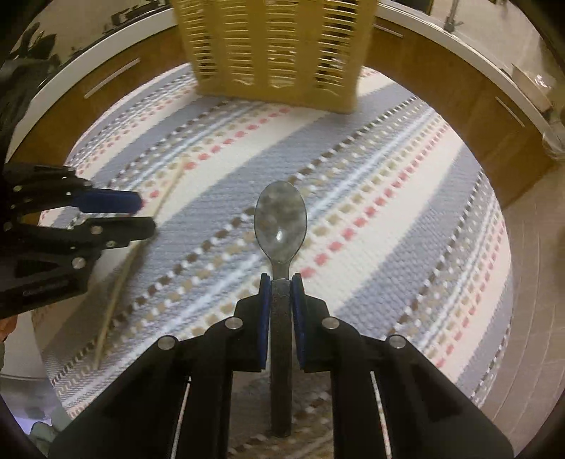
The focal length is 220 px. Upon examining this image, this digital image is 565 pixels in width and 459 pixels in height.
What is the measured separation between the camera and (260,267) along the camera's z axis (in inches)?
5.36

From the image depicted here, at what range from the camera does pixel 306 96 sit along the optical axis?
18.3cm

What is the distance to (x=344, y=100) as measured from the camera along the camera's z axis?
0.584 ft

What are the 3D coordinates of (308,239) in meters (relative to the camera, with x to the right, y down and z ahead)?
(0.017, 0.006, 0.143)

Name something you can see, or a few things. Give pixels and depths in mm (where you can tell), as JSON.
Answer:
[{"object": "chopstick", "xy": [119, 289], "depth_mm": 128}, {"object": "white counter", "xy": [105, 46]}, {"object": "grey speckled spoon", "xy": [280, 215], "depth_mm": 138}]

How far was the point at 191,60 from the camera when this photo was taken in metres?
0.167

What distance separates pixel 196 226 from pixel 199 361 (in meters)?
0.106

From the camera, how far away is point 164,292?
129 millimetres

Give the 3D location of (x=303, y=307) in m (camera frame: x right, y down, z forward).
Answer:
(0.009, 0.033, 0.089)

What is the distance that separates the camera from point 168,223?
148mm

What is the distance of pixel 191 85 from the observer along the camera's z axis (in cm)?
22.2

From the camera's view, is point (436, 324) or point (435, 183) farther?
point (435, 183)

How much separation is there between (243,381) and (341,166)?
17.0cm

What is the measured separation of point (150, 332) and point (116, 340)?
3.7 cm

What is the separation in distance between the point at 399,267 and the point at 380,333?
0.047m

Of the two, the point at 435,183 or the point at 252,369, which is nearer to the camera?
the point at 252,369

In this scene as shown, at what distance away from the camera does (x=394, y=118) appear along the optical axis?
0.631ft

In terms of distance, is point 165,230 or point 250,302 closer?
point 250,302
